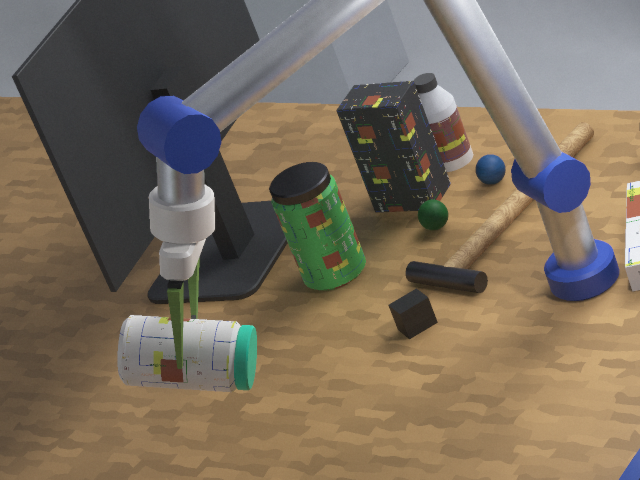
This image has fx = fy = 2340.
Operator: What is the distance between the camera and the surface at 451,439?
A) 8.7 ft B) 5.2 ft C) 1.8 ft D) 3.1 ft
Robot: A) 8.7 ft
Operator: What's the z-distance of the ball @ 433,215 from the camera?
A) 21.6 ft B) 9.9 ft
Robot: B) 9.9 ft
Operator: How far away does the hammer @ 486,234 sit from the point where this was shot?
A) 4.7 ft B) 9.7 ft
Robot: B) 9.7 ft
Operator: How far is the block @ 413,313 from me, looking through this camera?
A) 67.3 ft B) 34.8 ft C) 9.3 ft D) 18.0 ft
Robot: C) 9.3 ft
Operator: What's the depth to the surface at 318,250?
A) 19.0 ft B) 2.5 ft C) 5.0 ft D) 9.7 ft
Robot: D) 9.7 ft
